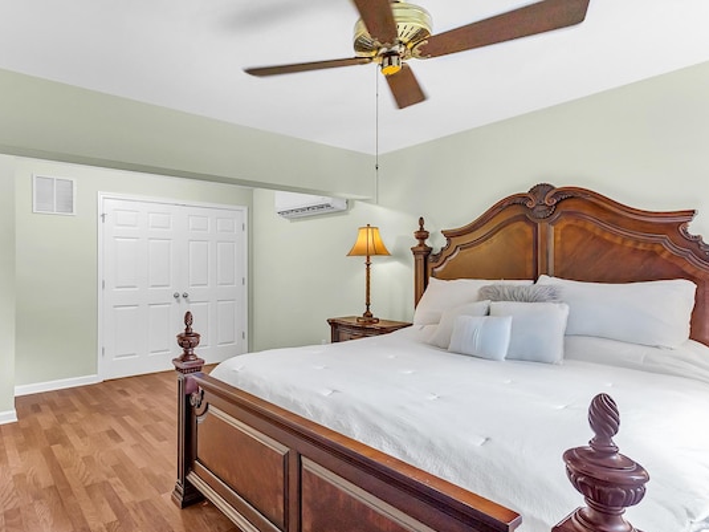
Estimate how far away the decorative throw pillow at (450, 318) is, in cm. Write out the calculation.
Edges: (433, 345), (487, 300)
Real size ≈ 41.7 cm
Size in pixels = √((487 - 433)² + (345 - 300)²) = 70 px
Focal length ≈ 430 px
Depth = focal length · real size / size in pixels = 430 · 41.7 / 70 = 256.2 cm
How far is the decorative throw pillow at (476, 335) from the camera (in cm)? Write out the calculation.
Edges: (450, 337), (510, 337)
Real size ≈ 32.0 cm
Size in pixels = 510 - 450 = 60 px
Depth = focal length · real size / size in pixels = 430 · 32.0 / 60 = 229.3 cm
